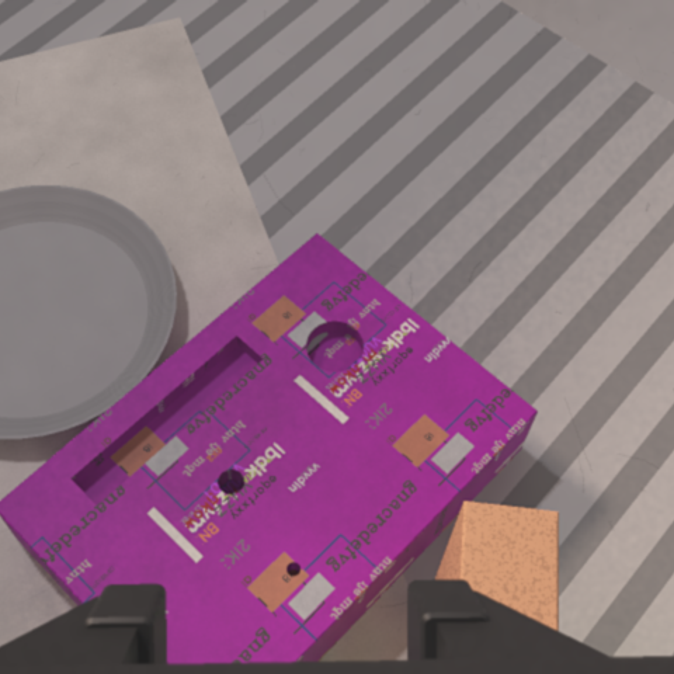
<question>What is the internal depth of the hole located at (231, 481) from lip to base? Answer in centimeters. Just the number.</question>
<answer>1</answer>
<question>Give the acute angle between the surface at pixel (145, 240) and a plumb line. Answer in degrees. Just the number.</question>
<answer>52</answer>
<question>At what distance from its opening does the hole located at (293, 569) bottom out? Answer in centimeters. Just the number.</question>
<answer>1</answer>
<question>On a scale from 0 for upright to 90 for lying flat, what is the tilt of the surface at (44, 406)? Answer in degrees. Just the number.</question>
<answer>90</answer>
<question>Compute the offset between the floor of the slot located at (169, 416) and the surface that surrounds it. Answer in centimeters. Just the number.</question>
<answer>1</answer>
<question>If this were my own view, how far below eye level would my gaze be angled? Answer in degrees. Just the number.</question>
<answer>61</answer>
